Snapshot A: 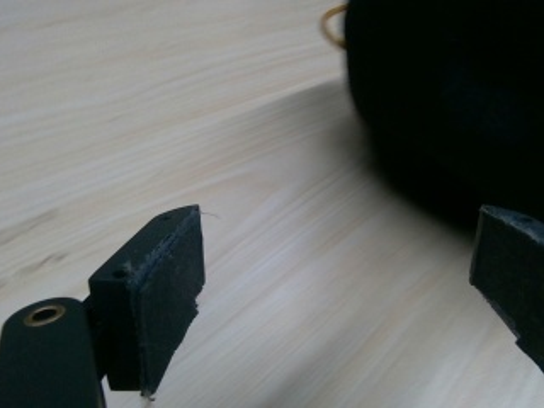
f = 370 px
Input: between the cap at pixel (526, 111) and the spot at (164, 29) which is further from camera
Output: spot at (164, 29)
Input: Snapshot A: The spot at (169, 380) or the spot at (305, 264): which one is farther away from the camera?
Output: spot at (305, 264)
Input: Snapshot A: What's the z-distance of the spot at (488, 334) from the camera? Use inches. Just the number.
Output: 6.7
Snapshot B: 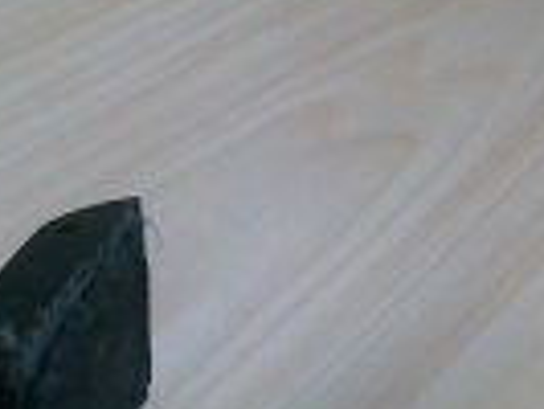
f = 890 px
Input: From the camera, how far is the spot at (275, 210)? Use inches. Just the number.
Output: 8.5
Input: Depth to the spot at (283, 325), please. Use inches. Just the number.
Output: 7.8
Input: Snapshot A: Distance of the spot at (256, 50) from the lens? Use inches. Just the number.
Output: 13.3
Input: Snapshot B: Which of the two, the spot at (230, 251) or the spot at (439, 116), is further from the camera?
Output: spot at (439, 116)
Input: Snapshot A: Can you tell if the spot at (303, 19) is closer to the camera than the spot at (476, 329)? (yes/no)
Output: no
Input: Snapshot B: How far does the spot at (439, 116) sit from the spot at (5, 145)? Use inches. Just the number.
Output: 4.4
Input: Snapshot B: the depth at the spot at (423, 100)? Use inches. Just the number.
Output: 9.6
